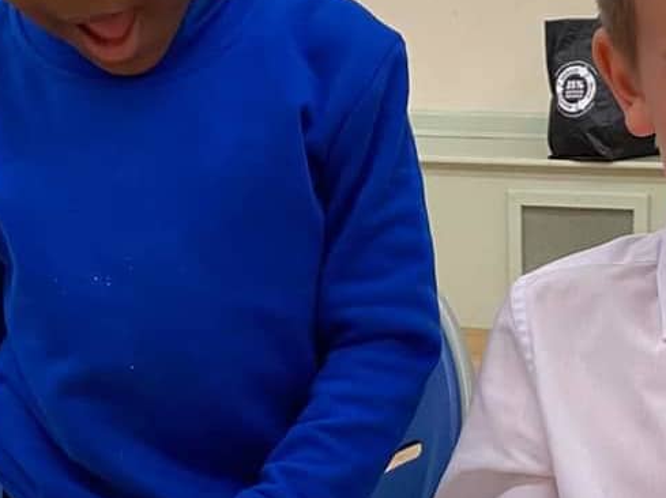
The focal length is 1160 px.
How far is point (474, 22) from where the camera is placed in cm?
391

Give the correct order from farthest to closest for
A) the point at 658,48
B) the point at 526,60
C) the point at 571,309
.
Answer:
1. the point at 526,60
2. the point at 571,309
3. the point at 658,48

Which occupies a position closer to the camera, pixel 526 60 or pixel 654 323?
pixel 654 323

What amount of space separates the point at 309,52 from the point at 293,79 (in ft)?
0.10

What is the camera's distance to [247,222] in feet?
2.71

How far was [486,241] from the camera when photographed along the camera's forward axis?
11.0ft

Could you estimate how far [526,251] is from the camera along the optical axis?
331 centimetres

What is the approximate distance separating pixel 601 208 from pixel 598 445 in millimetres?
2486

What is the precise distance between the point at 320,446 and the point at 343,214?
165 mm

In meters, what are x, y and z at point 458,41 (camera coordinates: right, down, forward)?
(0.43, -0.71, 3.95)

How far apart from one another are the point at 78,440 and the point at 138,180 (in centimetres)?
20

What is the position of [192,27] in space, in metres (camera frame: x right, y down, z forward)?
(-0.10, -0.16, 0.85)

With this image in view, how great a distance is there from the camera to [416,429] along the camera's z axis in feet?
3.44

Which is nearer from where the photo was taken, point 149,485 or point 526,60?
point 149,485

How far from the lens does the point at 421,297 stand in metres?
0.83

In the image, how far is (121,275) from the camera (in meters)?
0.83

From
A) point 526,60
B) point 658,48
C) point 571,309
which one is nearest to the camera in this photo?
point 658,48

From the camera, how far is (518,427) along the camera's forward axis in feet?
2.57

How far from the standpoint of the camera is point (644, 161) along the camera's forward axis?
3148 mm

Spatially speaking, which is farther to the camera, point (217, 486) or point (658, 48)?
point (217, 486)

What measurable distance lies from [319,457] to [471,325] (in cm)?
266

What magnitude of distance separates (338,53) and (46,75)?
21 cm

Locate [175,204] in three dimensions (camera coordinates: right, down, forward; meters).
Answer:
(-0.11, -0.03, 0.83)
